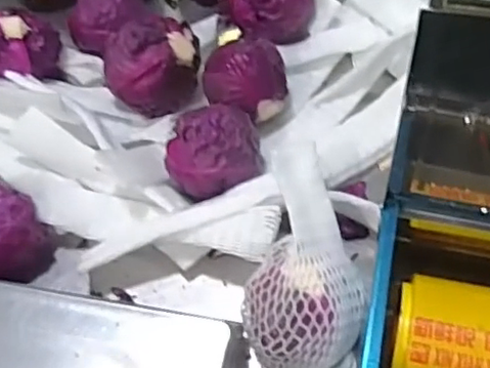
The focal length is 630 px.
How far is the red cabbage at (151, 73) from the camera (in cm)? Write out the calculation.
Opposite edges: (151, 16), (151, 118)
Physical size ≈ 11.8 cm
Size in the image = 118 − 16 = 102 px
Depth = focal length × physical size ÷ size in the image = 630 × 11.8 ÷ 102 = 72.9 cm
